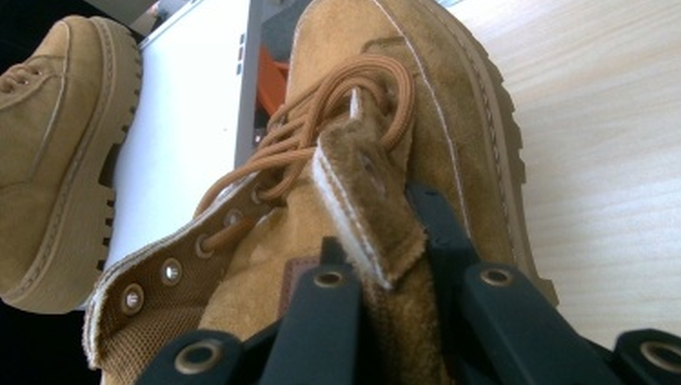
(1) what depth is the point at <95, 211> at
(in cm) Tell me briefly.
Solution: The depth is 32.3 cm.
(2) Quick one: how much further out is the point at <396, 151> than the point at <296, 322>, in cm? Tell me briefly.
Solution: 5.6 cm behind.
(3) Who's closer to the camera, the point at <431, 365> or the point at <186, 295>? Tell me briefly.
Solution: Pretty sure it's the point at <431, 365>.
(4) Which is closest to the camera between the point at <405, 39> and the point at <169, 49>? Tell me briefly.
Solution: Looks like the point at <405, 39>.
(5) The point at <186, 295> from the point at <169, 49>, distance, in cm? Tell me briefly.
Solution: 29.2 cm or so.
